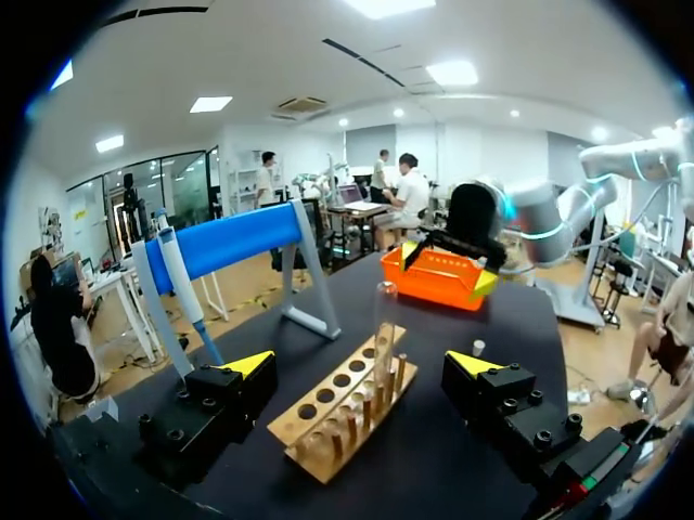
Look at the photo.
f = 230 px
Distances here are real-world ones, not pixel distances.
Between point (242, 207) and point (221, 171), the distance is 0.97 m.
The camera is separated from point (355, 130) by 5.65 m.
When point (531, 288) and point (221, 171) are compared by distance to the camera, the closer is point (531, 288).
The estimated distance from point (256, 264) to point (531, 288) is 3.18 m.
